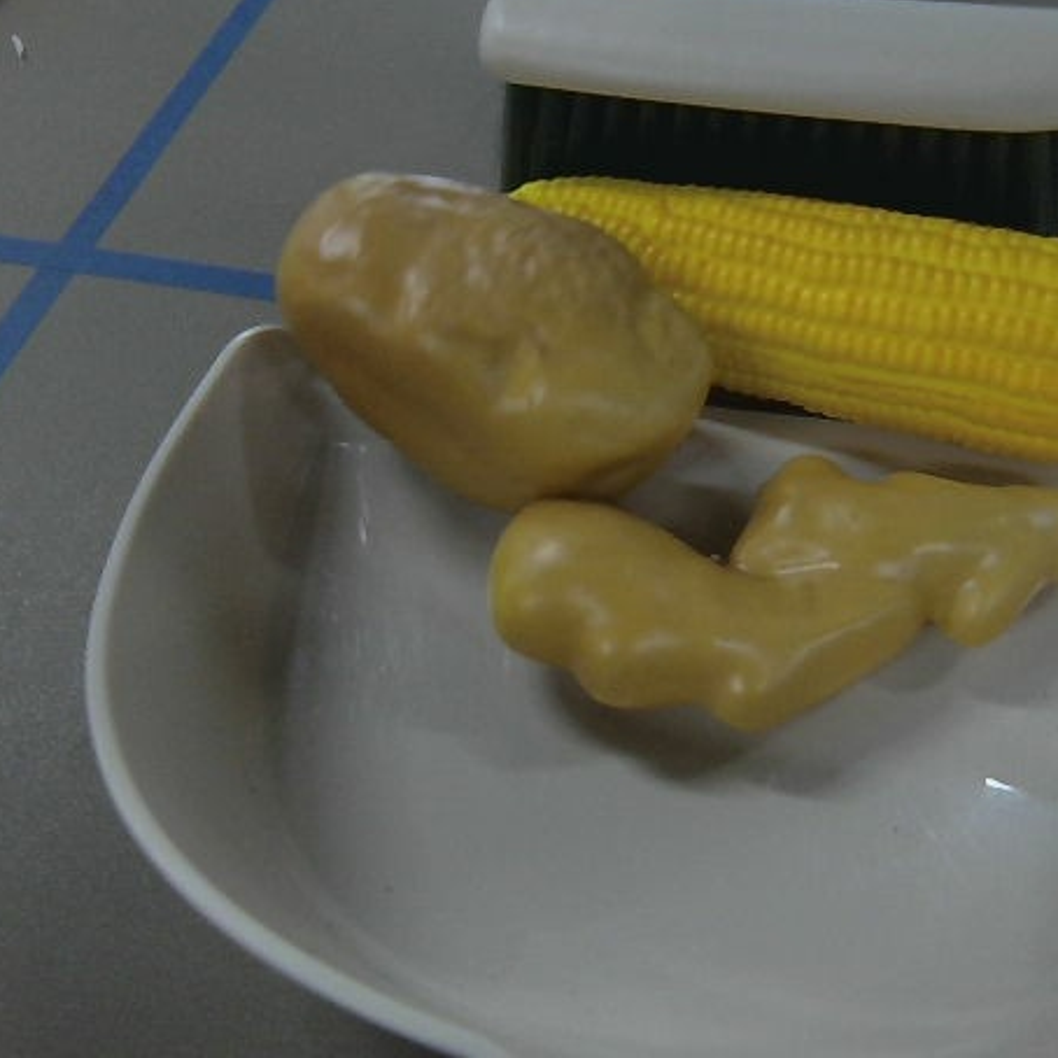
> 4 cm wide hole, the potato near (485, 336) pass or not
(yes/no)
no
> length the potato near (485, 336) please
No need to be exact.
8 cm
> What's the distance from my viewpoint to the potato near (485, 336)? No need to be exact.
20 cm
